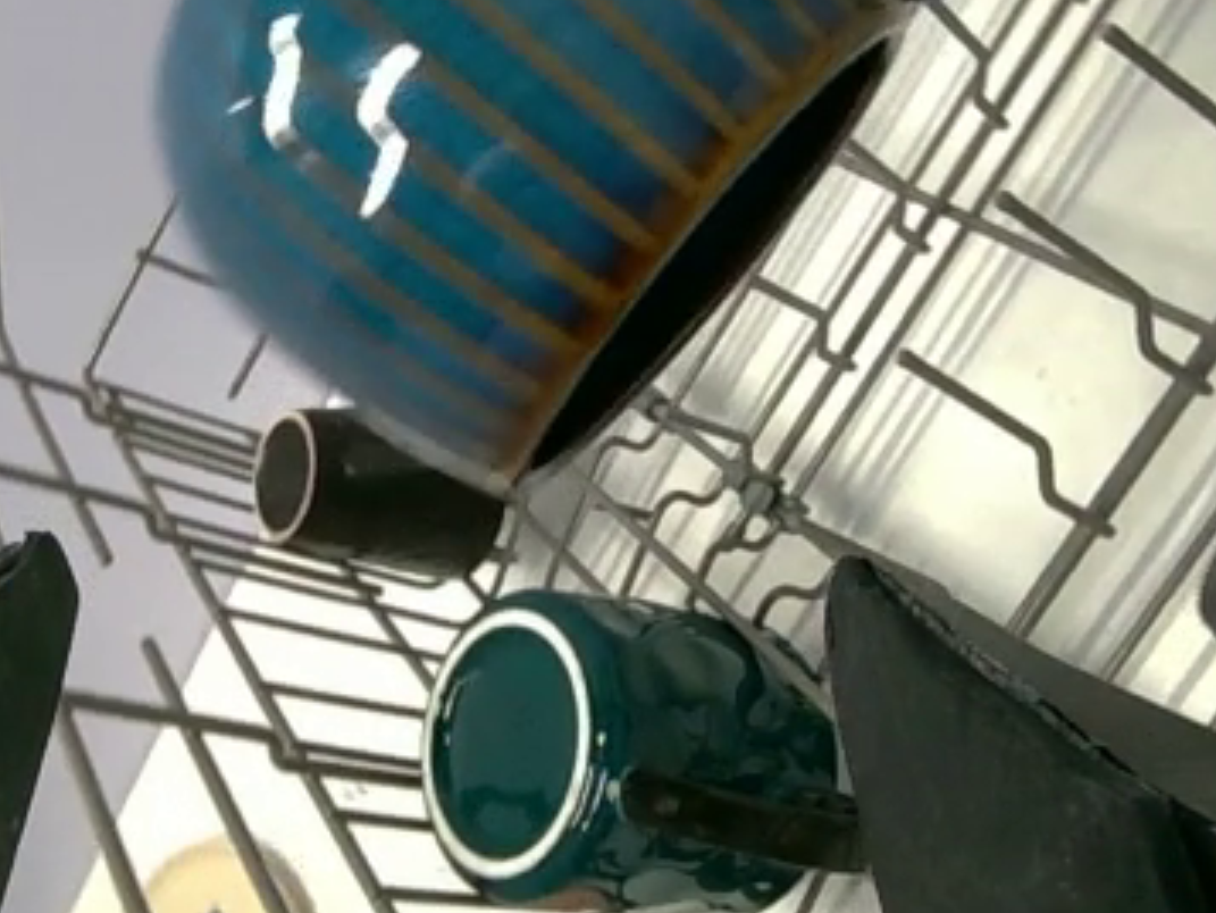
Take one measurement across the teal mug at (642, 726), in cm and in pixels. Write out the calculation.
Physical size ~ 7.8 cm
Edge pixels: (642, 604), (642, 911)
Size in the image = 911 - 604 = 307 px
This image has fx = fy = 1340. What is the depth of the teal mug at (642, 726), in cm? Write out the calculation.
Depth = focal length * physical size / size in the image = 1340 * 7.8 / 307 = 34.0 cm
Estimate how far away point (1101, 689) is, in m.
0.102
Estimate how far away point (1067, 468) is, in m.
0.389
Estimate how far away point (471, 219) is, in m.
0.131
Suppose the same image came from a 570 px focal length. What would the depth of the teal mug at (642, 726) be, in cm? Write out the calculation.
Depth = focal length * physical size / size in the image = 570 * 7.8 / 307 = 14.5 cm
